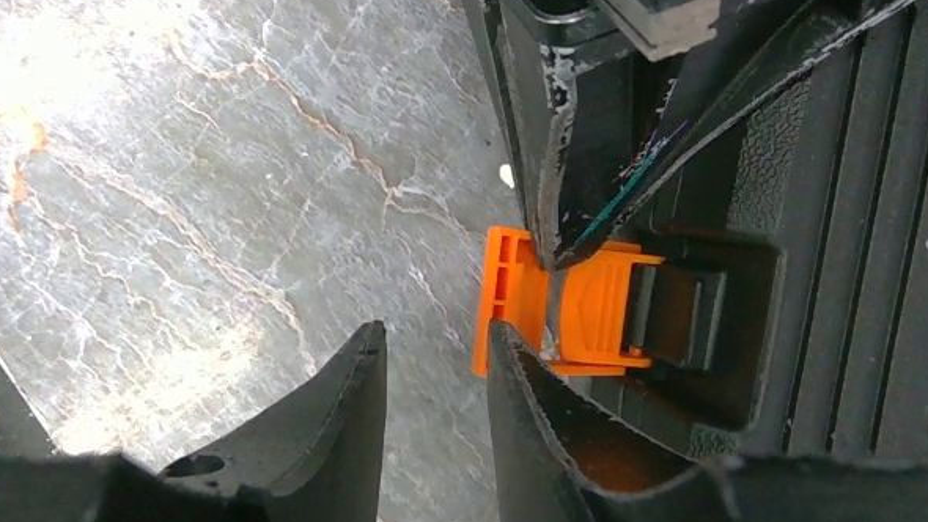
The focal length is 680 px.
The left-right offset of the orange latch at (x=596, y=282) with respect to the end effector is 4 centimeters right.
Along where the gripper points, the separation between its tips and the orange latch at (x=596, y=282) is 2 centimeters.
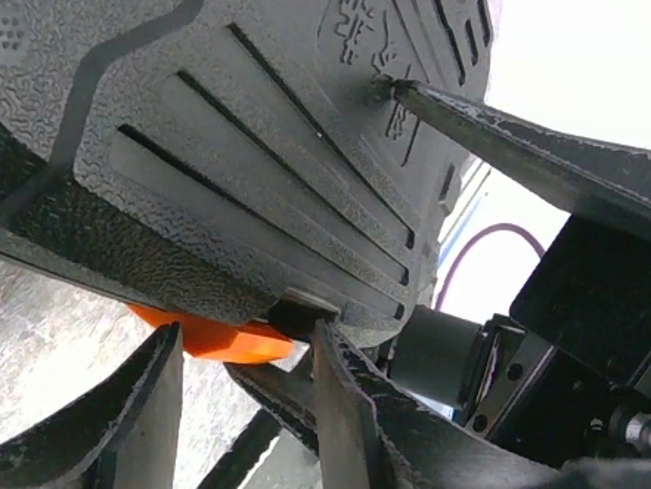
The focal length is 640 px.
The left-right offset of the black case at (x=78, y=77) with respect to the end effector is 2 centimeters left.
